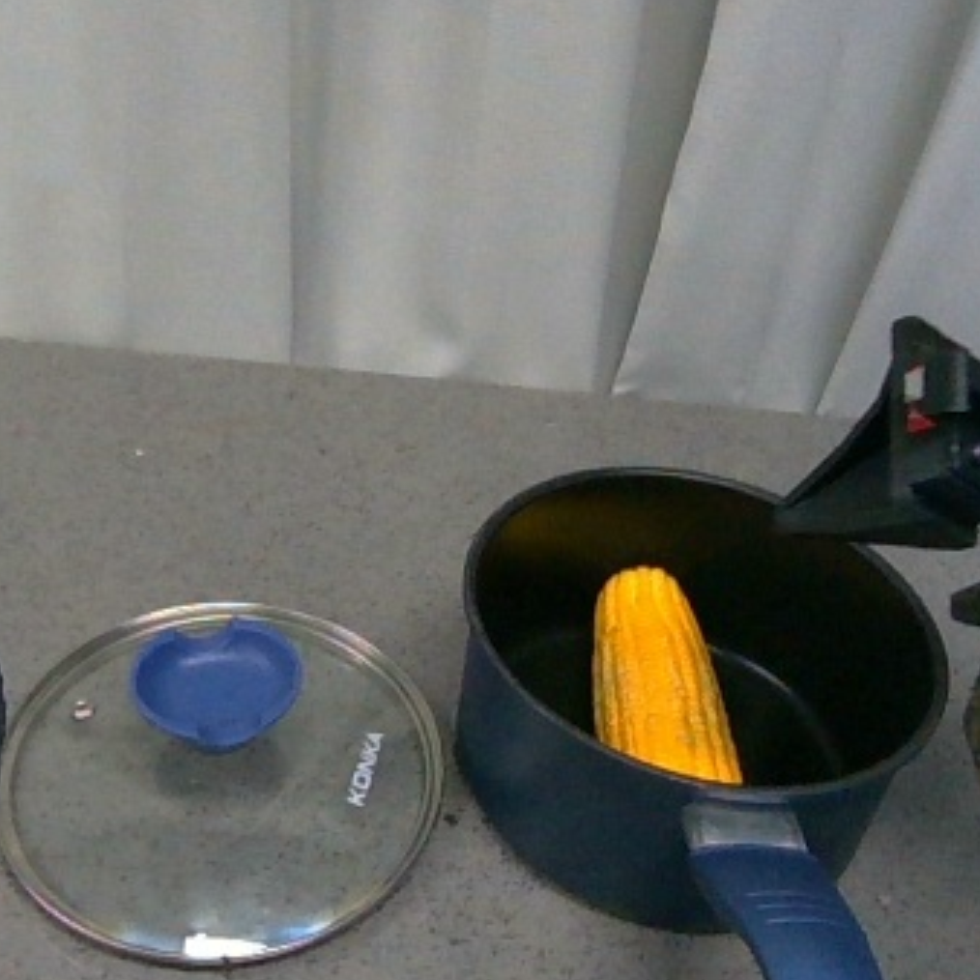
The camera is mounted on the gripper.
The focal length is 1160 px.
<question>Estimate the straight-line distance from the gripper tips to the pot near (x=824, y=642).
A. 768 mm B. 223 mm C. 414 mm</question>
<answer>C</answer>
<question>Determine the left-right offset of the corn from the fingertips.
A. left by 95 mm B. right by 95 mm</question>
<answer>B</answer>
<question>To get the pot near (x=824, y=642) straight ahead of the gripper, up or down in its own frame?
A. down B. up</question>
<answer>A</answer>
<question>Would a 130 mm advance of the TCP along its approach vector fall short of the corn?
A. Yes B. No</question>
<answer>A</answer>
